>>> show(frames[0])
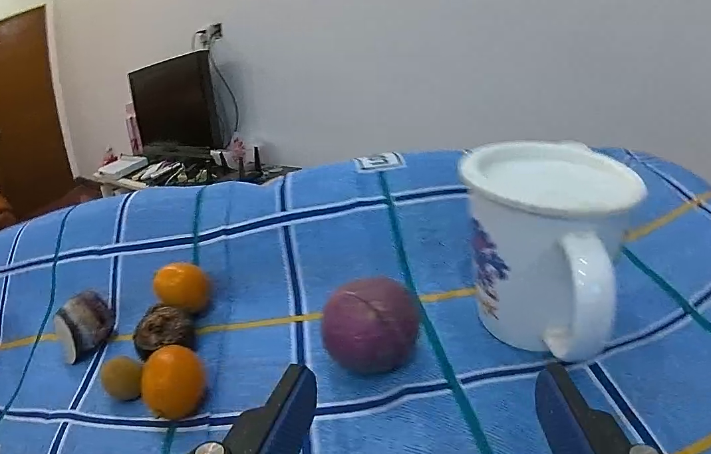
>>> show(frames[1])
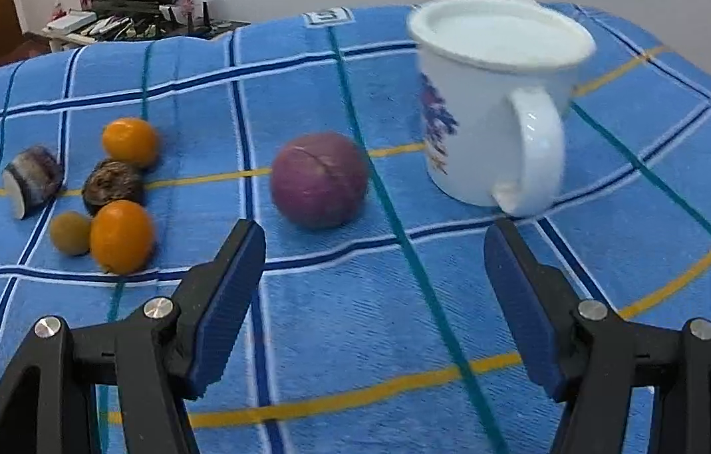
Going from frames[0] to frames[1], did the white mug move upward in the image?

Yes.

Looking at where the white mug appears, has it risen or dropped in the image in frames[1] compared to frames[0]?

Risen.

